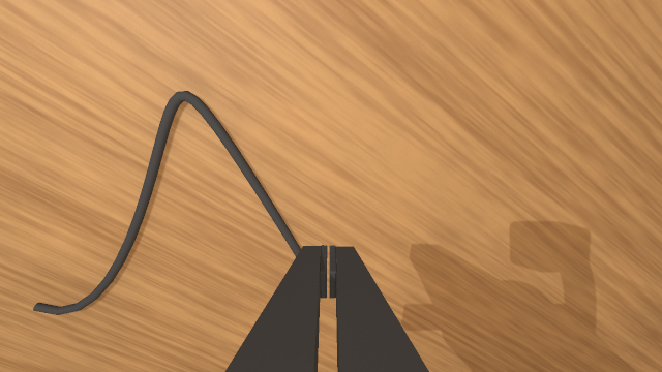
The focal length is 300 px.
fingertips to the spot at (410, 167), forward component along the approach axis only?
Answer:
11.0 cm
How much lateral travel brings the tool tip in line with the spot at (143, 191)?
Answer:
Left: 12.4 cm
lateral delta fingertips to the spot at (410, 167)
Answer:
Right: 5.6 cm
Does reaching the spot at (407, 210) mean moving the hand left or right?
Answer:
Right
